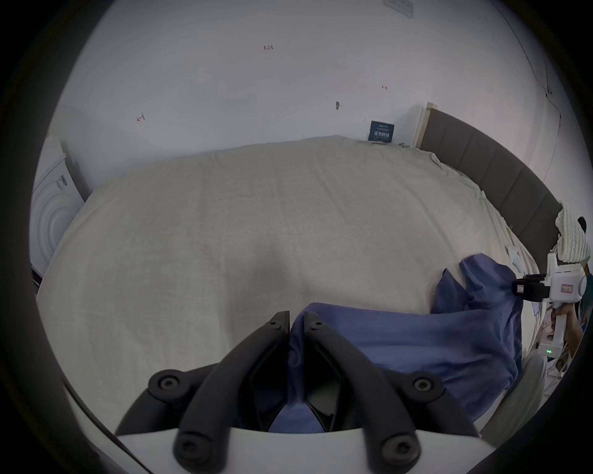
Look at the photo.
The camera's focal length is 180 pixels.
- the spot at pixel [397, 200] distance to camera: 42.4 cm.
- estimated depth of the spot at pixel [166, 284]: 24.4 cm.
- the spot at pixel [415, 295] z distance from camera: 25.2 cm.
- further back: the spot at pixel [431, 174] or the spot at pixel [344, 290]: The spot at pixel [431, 174].
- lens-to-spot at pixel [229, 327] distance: 21.3 cm.
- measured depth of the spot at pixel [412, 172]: 55.5 cm.
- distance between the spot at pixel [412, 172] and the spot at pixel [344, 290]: 58.2 cm.
